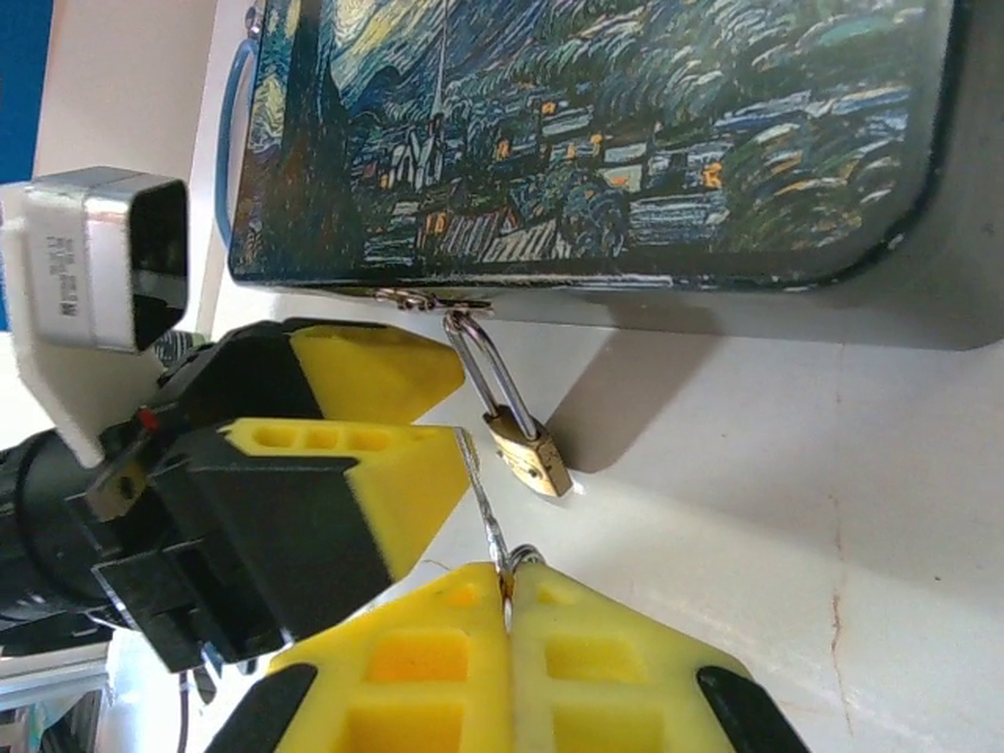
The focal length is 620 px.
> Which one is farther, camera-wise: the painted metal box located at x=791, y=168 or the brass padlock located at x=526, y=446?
the brass padlock
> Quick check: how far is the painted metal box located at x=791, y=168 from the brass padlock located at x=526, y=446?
roughly 0.132 m
